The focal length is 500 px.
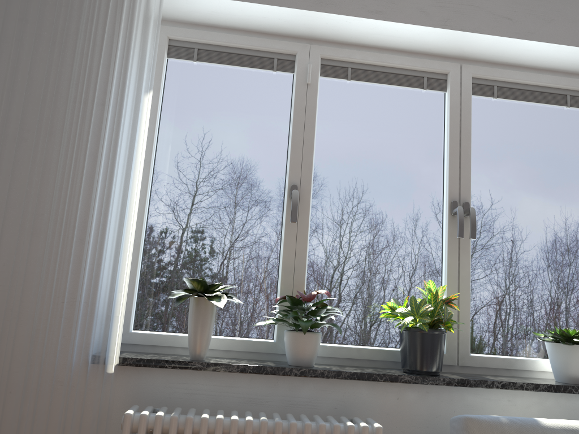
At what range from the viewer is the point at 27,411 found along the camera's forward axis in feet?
5.65

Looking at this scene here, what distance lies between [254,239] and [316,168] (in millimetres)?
445

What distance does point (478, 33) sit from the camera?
2272mm

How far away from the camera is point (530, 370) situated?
2.26 meters

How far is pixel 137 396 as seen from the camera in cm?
184

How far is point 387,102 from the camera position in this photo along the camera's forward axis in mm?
2441

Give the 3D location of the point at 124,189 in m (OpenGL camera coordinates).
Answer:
(-0.63, 0.14, -1.89)

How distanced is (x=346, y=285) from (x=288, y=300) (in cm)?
36

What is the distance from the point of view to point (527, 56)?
243 cm

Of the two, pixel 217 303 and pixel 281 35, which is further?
pixel 281 35

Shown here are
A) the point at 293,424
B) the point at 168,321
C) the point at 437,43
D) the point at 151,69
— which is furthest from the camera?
the point at 437,43

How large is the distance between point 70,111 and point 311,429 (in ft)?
4.78

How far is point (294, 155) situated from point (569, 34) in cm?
139

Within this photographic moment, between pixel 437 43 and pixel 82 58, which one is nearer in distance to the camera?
pixel 82 58

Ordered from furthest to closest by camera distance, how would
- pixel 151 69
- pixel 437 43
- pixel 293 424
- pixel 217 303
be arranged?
pixel 437 43 → pixel 151 69 → pixel 217 303 → pixel 293 424

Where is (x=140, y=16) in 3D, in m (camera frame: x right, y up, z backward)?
(-0.60, 0.84, -2.00)

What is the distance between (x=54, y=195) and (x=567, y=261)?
7.51ft

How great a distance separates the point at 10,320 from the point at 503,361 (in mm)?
2016

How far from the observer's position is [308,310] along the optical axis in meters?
1.99

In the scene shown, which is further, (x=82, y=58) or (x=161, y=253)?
(x=161, y=253)

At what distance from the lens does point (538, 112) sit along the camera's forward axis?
2.53 metres

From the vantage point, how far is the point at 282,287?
7.18 ft

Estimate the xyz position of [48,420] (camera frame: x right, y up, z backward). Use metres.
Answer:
(-0.83, -0.67, -1.72)
